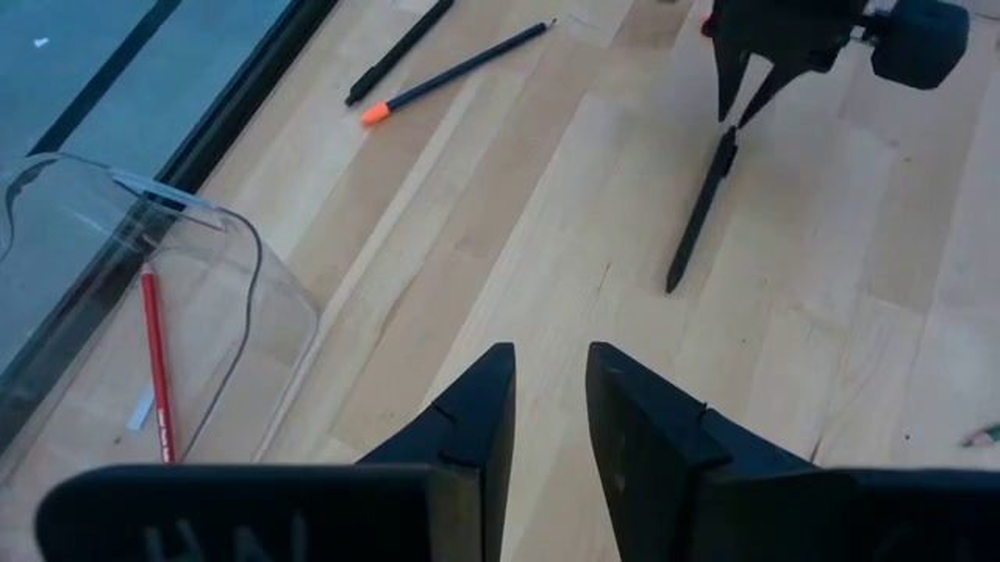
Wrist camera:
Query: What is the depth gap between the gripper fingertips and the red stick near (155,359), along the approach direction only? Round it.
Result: 21 centimetres
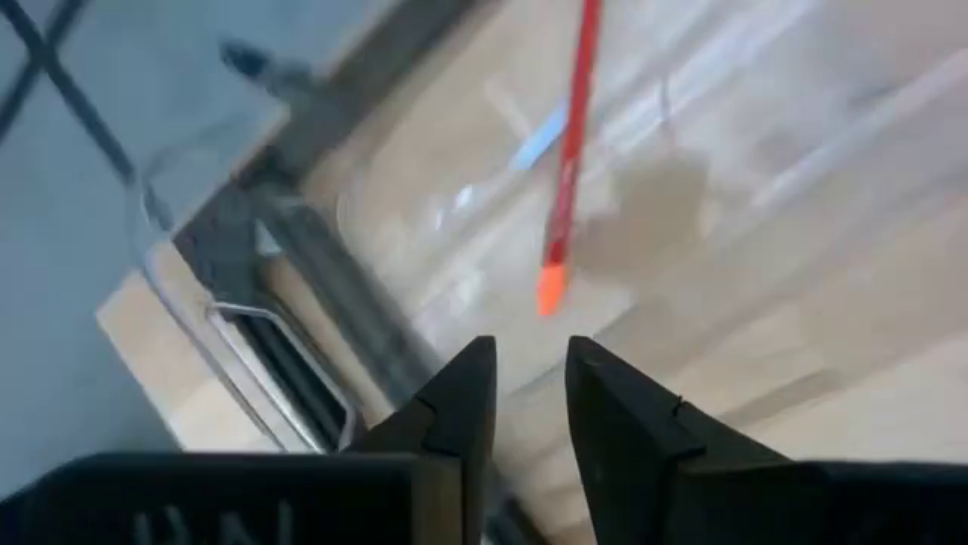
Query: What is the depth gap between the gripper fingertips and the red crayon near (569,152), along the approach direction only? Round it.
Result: 14 centimetres
